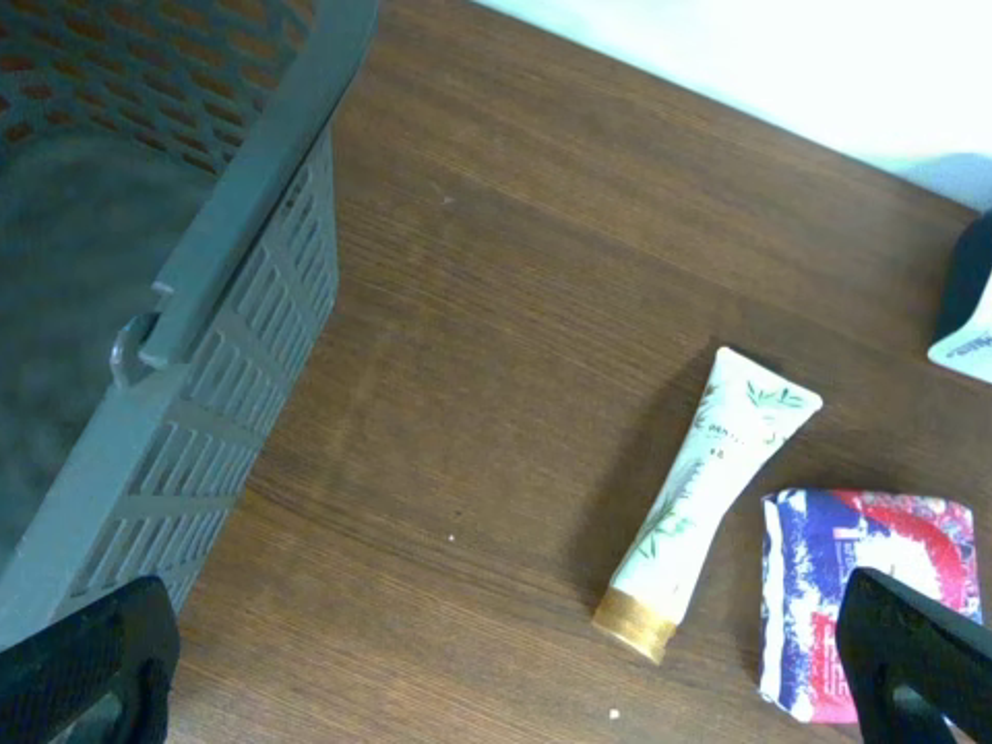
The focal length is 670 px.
Should the hand be moved left or right to match up with the tube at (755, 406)? -> Right.
how far till the fingertips are even with the tube
(in centimetres) -> Approximately 32.9 centimeters.
